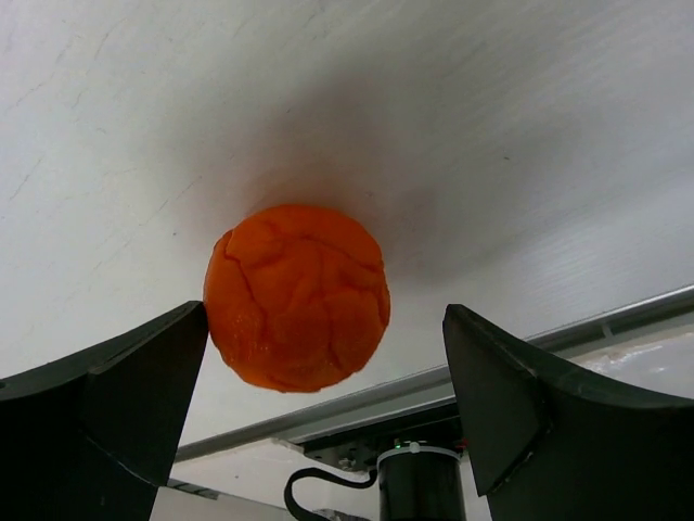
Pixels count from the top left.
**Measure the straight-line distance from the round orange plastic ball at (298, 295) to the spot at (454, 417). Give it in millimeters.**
214 millimeters

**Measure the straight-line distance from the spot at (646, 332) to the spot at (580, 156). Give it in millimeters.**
127 millimeters

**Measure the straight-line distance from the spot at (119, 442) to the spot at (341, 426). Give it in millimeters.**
264 millimeters

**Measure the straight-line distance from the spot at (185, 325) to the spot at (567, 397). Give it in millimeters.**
106 millimeters

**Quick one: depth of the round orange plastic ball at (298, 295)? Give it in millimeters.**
132 millimeters

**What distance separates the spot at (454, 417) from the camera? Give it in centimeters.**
29.8 centimeters

